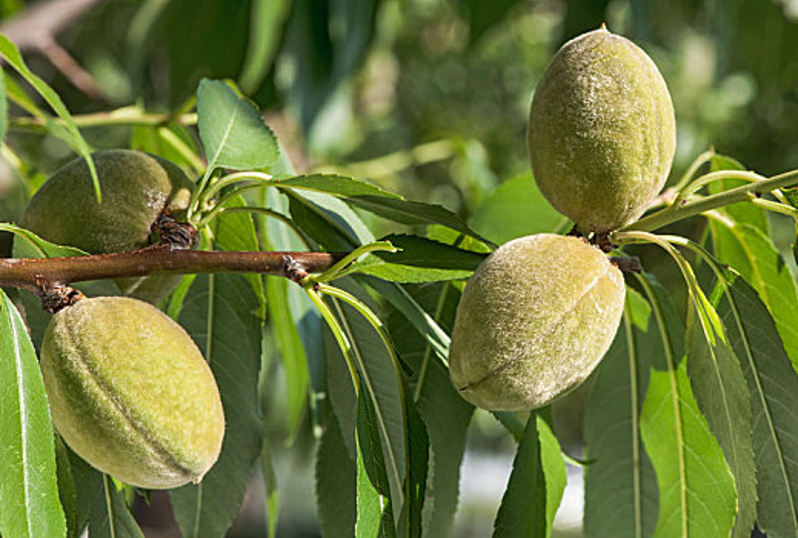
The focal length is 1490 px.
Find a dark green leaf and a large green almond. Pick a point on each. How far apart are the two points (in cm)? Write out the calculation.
Dark green leaf: at (412, 212), depth: about 28.3 cm
Large green almond: at (601, 131), depth: about 26.4 cm
Difference across the image: about 3.6 cm
Depth difference = 28.3 - 26.4 = 1.9 cm
Total distance = sqrt(difference across the image^2 + depth difference^2) = sqrt(3.6^2 + 1.9^2) = 4.1 cm
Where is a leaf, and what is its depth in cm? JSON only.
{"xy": [379, 394], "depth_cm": 29.8}
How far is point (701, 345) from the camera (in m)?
0.280
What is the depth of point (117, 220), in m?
0.278
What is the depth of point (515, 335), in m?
0.252
